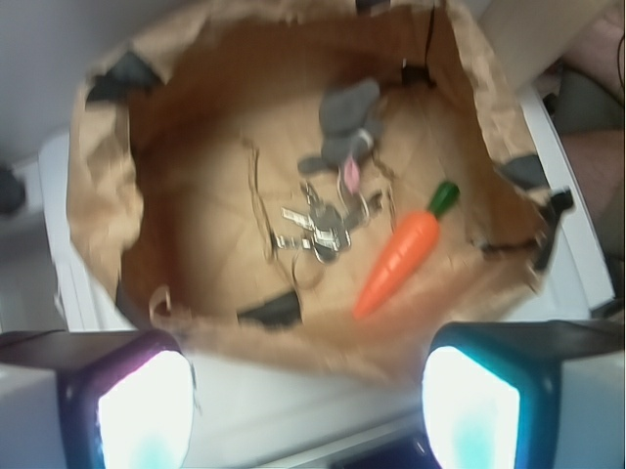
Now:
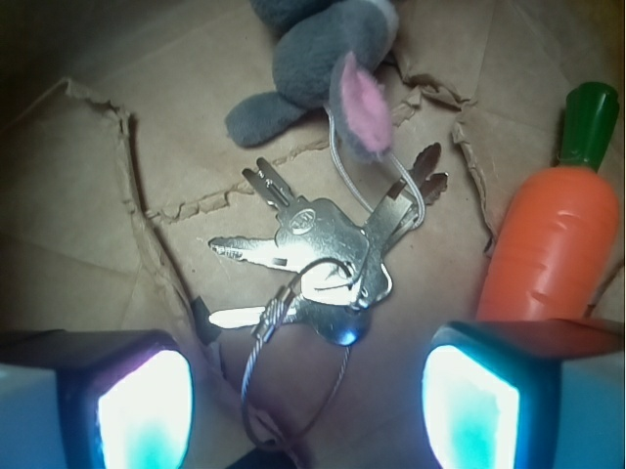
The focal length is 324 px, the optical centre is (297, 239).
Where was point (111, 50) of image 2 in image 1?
[253, 118]
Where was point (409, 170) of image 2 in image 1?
[366, 200]
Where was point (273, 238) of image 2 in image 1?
[307, 215]
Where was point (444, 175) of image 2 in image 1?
[380, 206]
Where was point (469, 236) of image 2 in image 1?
[385, 232]
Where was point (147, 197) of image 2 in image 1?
[258, 187]
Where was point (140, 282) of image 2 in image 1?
[250, 221]
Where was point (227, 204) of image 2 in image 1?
[291, 197]
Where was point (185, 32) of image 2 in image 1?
[286, 118]
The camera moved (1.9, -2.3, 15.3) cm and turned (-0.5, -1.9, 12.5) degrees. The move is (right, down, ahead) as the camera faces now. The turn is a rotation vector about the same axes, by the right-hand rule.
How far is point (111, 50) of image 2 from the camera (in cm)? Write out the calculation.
Match in image 1: (253, 118)
Lens distortion: too large to triangulate
Depth by eye: about 11.2 cm
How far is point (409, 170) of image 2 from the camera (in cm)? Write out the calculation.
Match in image 1: (366, 200)
Lens distortion: small
With the camera's turn undone = (366, 200) rotated by (0.5, 1.9, -12.5) degrees = (367, 182)
Shift in x = 367 - 409 = -42 px
Pixels from centre = 367 - 297 = 70 px
Depth = (focal length * move right - pixels from centre * move ahead) / shift = (324 * 1.9 - 70 * 15.3) / (-42) = (615.6 - 1071) / (-42) = -455.4 / (-42) = 10.8 cm
